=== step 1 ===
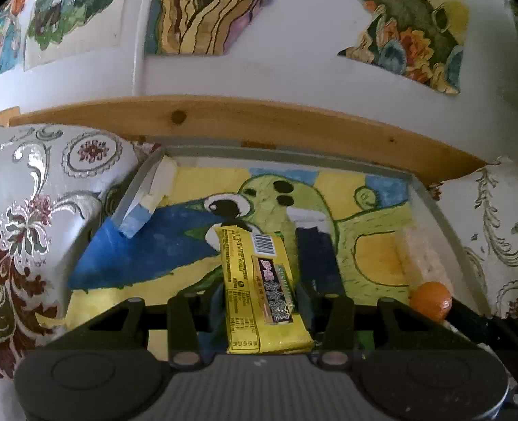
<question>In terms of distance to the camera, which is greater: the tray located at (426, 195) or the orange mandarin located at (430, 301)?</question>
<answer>Between the tray located at (426, 195) and the orange mandarin located at (430, 301), the object deeper in the scene is the tray.</answer>
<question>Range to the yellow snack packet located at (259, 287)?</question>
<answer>Measured from the camera, the yellow snack packet located at (259, 287) is 14.5cm away.</answer>
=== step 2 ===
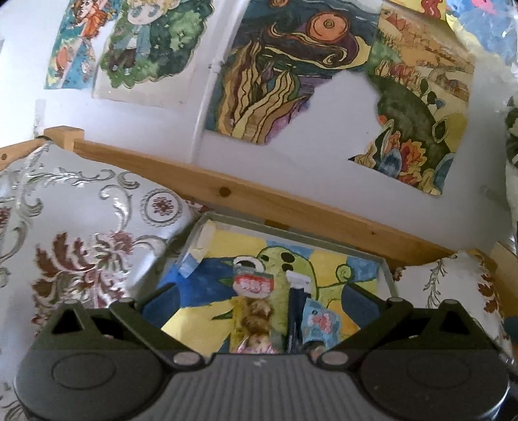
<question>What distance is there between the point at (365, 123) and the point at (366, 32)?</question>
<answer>The point at (366, 32) lies at a distance from the point at (365, 123) of about 19.8cm.</answer>
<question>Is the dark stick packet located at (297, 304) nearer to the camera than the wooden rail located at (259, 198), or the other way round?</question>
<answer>Of the wooden rail located at (259, 198) and the dark stick packet located at (297, 304), the lower depth value goes to the dark stick packet.</answer>
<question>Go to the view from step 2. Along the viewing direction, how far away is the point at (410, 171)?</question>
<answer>The distance from the camera to the point at (410, 171) is 46.0cm.</answer>
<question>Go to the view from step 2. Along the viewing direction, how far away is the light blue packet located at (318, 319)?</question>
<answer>The distance from the camera to the light blue packet located at (318, 319) is 31.4cm.</answer>
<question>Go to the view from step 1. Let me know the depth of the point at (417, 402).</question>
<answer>The depth at the point at (417, 402) is 3.4cm.</answer>
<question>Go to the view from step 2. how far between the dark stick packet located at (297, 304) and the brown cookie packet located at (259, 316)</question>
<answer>The real-world distance between the dark stick packet located at (297, 304) and the brown cookie packet located at (259, 316) is approximately 7.5cm.</answer>
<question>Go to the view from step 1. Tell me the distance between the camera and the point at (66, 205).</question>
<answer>The z-distance from the camera to the point at (66, 205) is 19.0cm.</answer>
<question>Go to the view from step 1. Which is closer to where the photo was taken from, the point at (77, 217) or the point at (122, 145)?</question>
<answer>Out of the point at (77, 217) and the point at (122, 145), closest to the camera is the point at (77, 217).</answer>
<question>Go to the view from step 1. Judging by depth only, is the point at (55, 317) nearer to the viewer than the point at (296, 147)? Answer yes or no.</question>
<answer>Yes.</answer>
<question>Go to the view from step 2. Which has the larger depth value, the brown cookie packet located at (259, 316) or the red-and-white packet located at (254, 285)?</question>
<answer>When the brown cookie packet located at (259, 316) and the red-and-white packet located at (254, 285) are compared by camera distance, the farther is the red-and-white packet.</answer>
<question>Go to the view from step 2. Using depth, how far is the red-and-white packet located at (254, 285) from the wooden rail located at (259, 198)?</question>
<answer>The wooden rail located at (259, 198) lies at a distance from the red-and-white packet located at (254, 285) of about 16.6cm.</answer>
